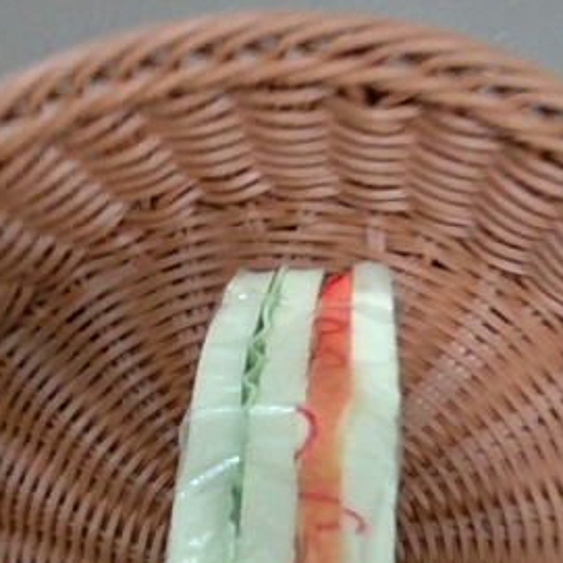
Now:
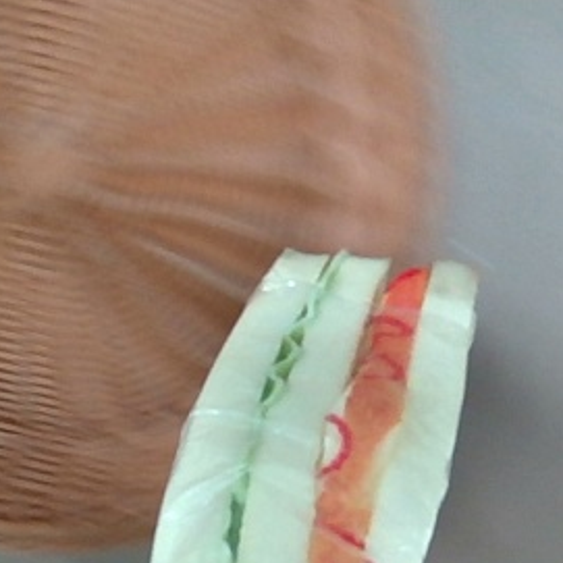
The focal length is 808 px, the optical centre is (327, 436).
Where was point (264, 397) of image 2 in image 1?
moved
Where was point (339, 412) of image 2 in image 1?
moved
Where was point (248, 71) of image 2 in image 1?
[551, 494]
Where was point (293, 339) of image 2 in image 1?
moved
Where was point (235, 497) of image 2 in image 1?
moved
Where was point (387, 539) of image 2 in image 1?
moved
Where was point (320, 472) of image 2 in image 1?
moved
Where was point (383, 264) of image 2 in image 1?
moved
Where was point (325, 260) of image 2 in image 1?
moved
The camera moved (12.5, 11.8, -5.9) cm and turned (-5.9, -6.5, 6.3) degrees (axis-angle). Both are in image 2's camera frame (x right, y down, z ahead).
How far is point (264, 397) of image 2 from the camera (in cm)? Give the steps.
Match in image 1: it moved, so can't triangulate
Depth by eye: about 14.8 cm
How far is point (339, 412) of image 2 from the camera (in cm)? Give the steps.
Match in image 1: it moved, so can't triangulate
Depth by eye: about 14.6 cm
